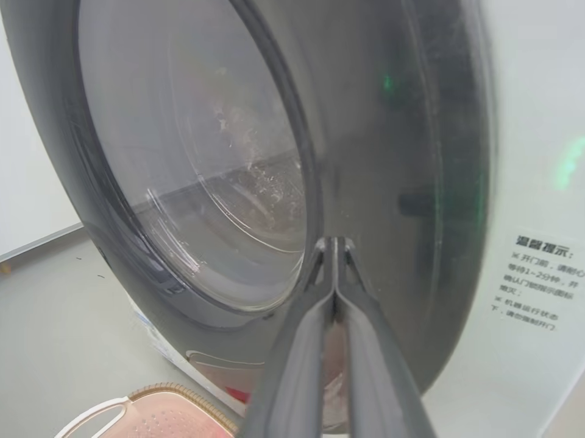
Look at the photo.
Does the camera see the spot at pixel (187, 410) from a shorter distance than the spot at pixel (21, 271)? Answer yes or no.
yes
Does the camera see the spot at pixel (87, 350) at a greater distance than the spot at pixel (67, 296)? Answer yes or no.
no
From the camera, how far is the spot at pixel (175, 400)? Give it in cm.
40.6
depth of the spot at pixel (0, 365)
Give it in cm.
67.8
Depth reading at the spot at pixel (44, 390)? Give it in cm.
60.1
